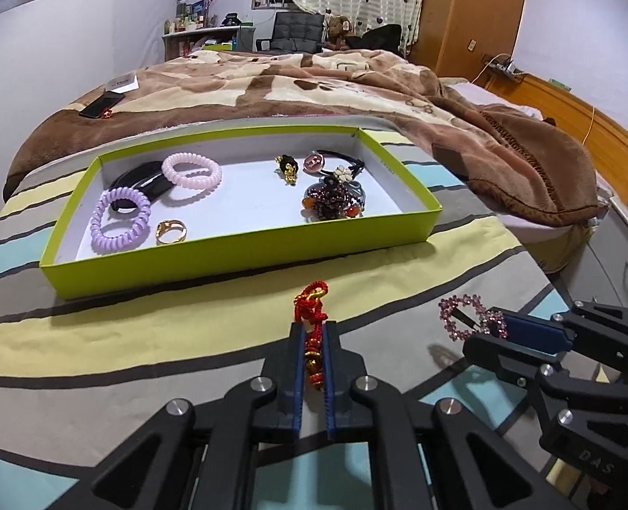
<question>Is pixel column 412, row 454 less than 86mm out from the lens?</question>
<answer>Yes.</answer>
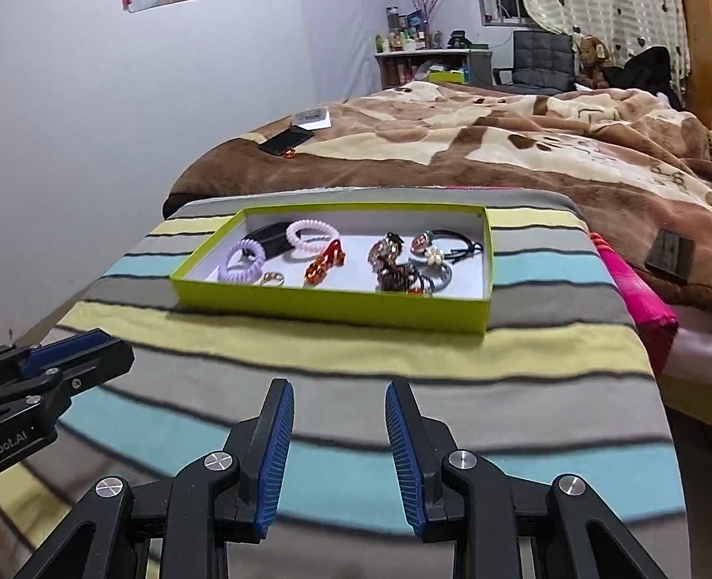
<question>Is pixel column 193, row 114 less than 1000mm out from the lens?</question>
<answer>No.</answer>
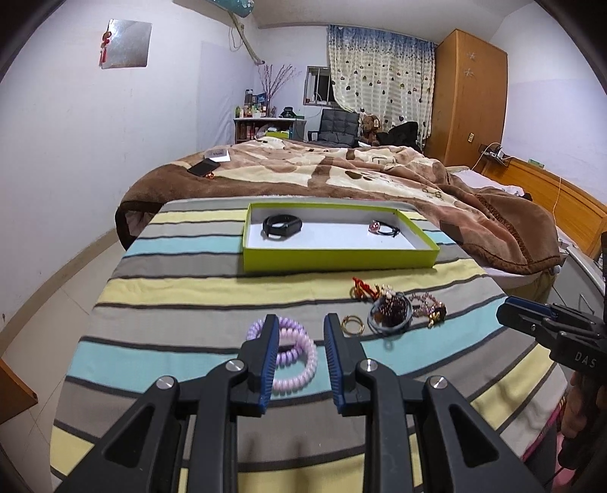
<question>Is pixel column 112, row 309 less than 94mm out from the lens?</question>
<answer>No.</answer>
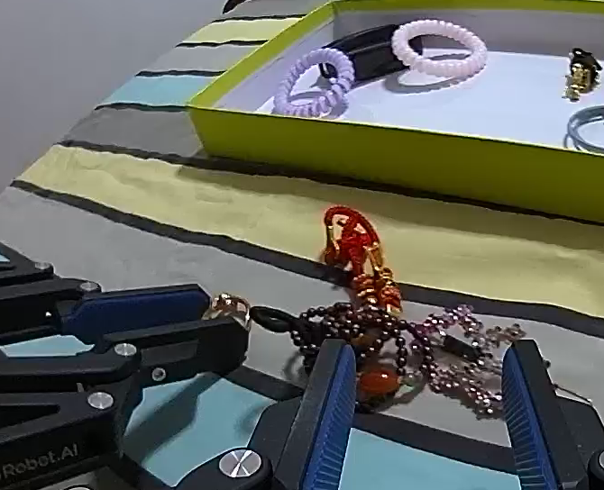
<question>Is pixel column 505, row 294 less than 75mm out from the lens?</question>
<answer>No.</answer>
